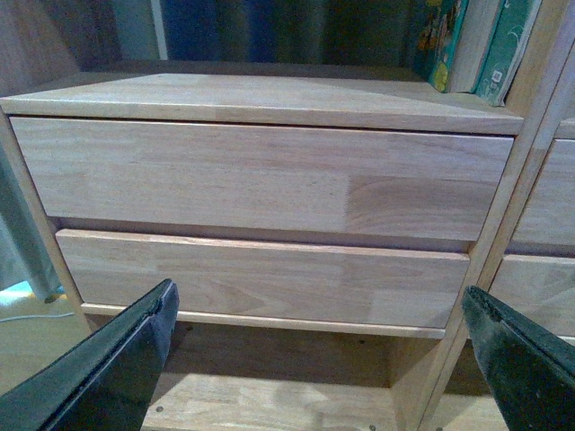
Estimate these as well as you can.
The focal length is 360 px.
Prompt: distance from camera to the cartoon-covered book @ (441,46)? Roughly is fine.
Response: 46 centimeters

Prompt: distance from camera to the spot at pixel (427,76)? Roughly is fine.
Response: 51 centimeters

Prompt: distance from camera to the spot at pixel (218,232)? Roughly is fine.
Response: 47 centimeters

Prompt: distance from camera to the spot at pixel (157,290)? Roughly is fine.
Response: 9 centimeters

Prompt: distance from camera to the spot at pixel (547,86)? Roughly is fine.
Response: 34 centimeters

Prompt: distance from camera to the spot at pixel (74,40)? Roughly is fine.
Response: 51 centimeters

